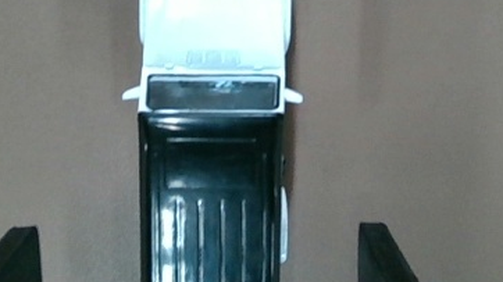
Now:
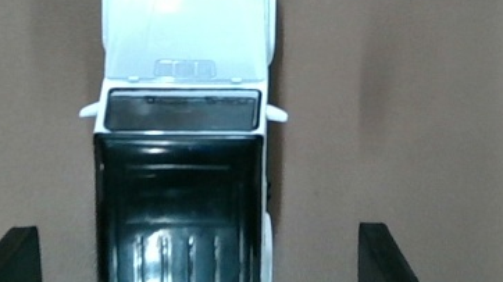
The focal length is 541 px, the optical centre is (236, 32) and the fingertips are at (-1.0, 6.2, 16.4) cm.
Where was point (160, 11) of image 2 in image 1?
[191, 8]
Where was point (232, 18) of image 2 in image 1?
[254, 14]
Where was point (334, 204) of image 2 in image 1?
[339, 180]
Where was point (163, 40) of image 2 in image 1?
[193, 33]
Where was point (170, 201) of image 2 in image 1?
[204, 170]
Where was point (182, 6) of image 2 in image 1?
[210, 3]
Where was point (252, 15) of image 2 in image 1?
[271, 12]
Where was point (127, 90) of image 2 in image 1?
[163, 76]
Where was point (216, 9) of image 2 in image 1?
[239, 5]
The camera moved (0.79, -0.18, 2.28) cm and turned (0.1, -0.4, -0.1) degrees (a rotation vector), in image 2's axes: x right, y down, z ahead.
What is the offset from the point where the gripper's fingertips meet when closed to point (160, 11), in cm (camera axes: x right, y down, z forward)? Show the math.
In image 1: (191, 8)
Lens distortion: small
Without the rotation = (191, 8) rotated by (-0.1, 0.4, 0.1) degrees = (195, 9)
Disparity in x = 195 − 160 = 35 px
Pixels from centre = 195 − 236 = -41 px
Depth = (focal length × move right − pixels from centre × move ahead) ÷ disparity = (541 × 0.79 − (-41) × 2.28) ÷ 35 = (427.39 − (-93.48)) ÷ 35 = 520.87 ÷ 35 = 14.9 cm
Right of the camera = (x − centre x) × depth ÷ focal length = (160 − 236) × 14.9 ÷ 541 = -2.1 cm
Down from the camera = (y − centre y) × depth ÷ focal length = (11 − 32) × 14.9 ÷ 541 = -0.6 cm
From the fingertips = (right, down, depth) − fingertips = (-2.1, -0.6, 14.9) − (-1.0, 6.2, 16.4) = (-1.1, -6.8, -1.5) cm
Between the fingers? no
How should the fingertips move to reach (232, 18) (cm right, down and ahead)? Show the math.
In image 1: (254, 14)
Lens distortion: small
Without the rotation = (254, 14) rotated by (-0.1, 0.4, 0.1) degrees = (258, 15)
Disparity in x = 258 − 232 = 26 px
Pixels from centre = 258 − 236 = 22 px
Depth = (focal length × move right − pixels from centre × move ahead) ÷ disparity = (541 × 0.79 − 22 × 2.28) ÷ 26 = (427.39 − 50.16) ÷ 26 = 377.23 ÷ 26 = 14.5 cm
Right of the camera = (x − centre x) × depth ÷ focal length = (232 − 236) × 14.5 ÷ 541 = -0.1 cm
Down from the camera = (y − centre y) × depth ÷ focal length = (18 − 32) × 14.5 ÷ 541 = -0.4 cm
From the fingertips = (right, down, depth) − fingertips = (-0.1, -0.4, 14.5) − (-1.0, 6.2, 16.4) = (0.9, -6.6, -1.9) cm
Between the fingers? no
